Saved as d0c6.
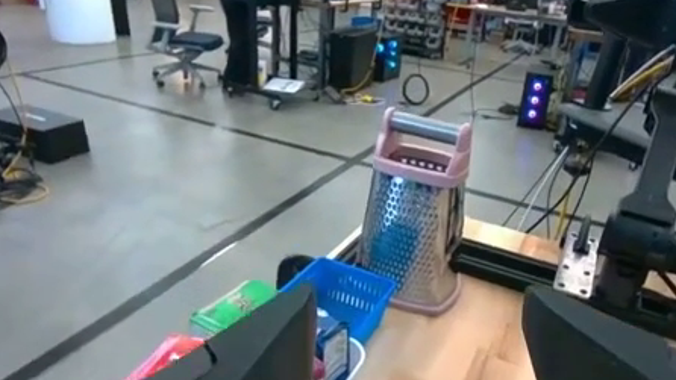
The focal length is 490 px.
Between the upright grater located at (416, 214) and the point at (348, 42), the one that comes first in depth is the upright grater located at (416, 214).
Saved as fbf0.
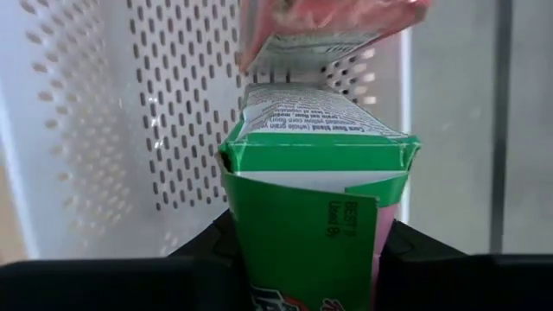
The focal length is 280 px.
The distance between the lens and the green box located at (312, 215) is 0.05 metres.
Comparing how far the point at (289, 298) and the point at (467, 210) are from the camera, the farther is the point at (467, 210).
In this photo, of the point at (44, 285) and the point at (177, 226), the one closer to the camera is the point at (44, 285).
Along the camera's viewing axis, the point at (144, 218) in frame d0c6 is 2.55 metres out.
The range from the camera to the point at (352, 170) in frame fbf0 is 0.06 metres.
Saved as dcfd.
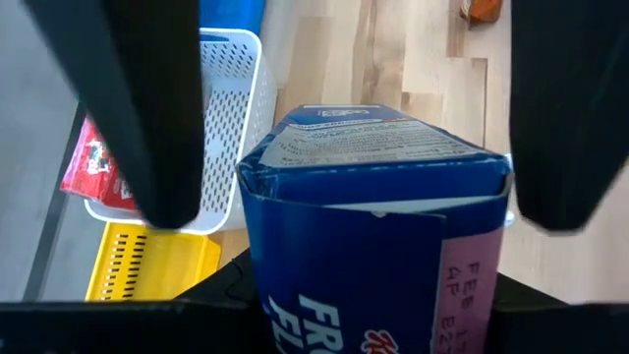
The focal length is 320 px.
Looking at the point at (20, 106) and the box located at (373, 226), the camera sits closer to the box located at (373, 226).
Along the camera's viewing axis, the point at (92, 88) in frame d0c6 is 4.52 metres out.
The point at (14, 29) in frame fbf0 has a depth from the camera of 0.10 metres.
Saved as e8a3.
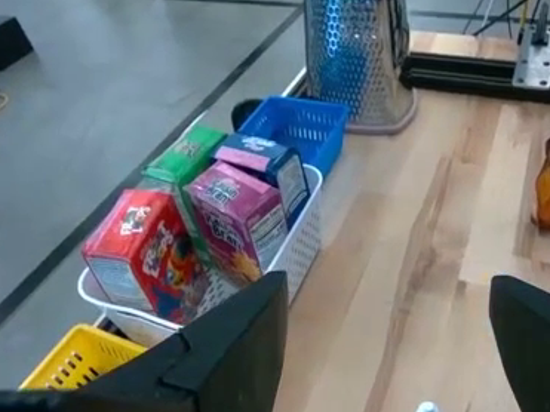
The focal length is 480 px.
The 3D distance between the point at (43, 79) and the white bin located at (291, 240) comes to 2.92 metres.
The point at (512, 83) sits 0.61 metres from the camera.
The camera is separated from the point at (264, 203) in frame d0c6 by 2.75 metres.
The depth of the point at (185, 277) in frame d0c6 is 2.12 metres.
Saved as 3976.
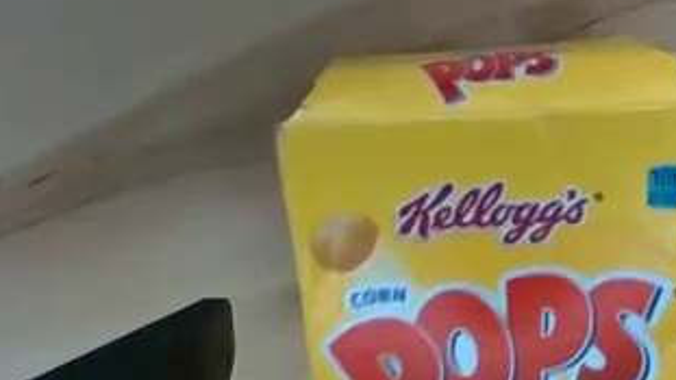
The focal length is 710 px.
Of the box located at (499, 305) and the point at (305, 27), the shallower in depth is the box located at (499, 305).
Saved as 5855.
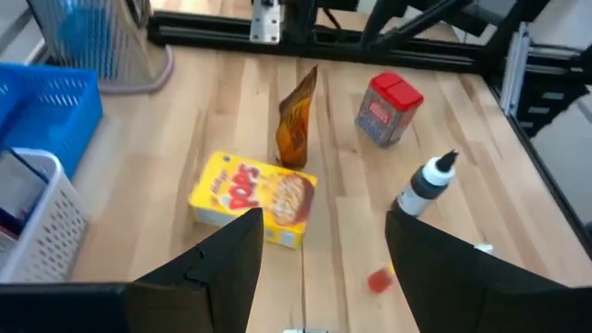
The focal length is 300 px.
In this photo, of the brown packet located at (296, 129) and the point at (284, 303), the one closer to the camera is the point at (284, 303).
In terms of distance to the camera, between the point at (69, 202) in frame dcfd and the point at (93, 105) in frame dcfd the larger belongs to the point at (69, 202) in frame dcfd.
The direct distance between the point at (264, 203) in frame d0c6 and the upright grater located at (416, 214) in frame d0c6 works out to 2.20 metres.
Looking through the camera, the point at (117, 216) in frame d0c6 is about 2.55 metres away.
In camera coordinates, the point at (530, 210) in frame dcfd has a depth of 0.05 metres.
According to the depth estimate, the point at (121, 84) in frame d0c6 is 4.67 metres from the camera.
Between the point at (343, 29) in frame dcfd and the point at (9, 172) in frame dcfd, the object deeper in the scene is the point at (9, 172) in frame dcfd.
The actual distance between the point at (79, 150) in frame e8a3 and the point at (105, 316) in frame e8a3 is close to 2.10 metres.
